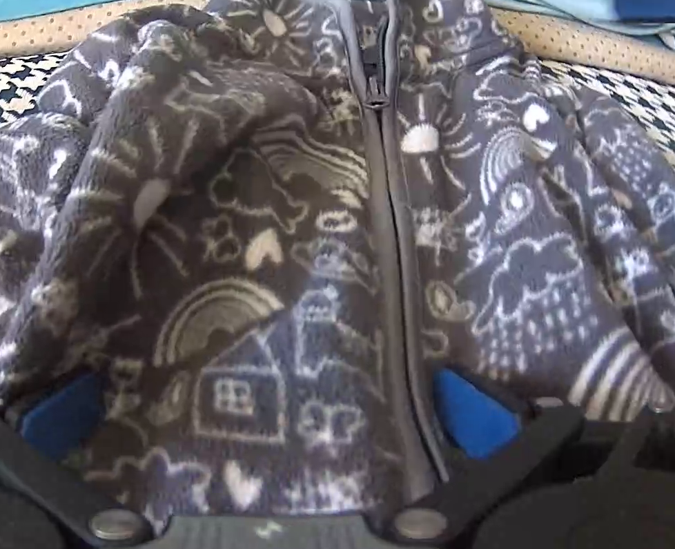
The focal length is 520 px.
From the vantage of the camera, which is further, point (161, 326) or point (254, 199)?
point (254, 199)

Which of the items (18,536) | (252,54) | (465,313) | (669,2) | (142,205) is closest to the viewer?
(18,536)

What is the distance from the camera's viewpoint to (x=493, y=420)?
0.351 feet

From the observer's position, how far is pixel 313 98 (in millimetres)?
208

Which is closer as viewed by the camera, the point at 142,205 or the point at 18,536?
the point at 18,536

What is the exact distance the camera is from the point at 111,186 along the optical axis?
0.407 ft

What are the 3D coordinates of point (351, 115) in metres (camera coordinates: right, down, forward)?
(0.007, -0.068, 0.214)

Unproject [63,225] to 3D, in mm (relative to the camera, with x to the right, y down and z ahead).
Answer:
(-68, -12, 116)

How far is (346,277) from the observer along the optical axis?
15.9 cm

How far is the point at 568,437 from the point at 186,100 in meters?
0.14

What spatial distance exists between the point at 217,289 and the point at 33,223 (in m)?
0.06

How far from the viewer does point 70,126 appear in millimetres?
148

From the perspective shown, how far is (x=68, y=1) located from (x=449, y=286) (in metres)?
0.28

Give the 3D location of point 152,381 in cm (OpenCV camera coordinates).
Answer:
(-5.1, 3.0, 13.5)

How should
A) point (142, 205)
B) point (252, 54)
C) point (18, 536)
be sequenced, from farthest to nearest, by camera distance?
point (252, 54) > point (142, 205) > point (18, 536)

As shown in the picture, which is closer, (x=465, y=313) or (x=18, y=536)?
(x=18, y=536)

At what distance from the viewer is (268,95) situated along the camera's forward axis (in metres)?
0.18

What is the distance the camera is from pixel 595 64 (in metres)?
0.31

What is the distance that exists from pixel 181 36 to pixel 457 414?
158 millimetres

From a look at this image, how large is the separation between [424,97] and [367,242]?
3.72 inches

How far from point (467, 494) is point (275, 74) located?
0.18m

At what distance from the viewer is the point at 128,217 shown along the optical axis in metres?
0.13

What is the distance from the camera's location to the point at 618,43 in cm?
31.2
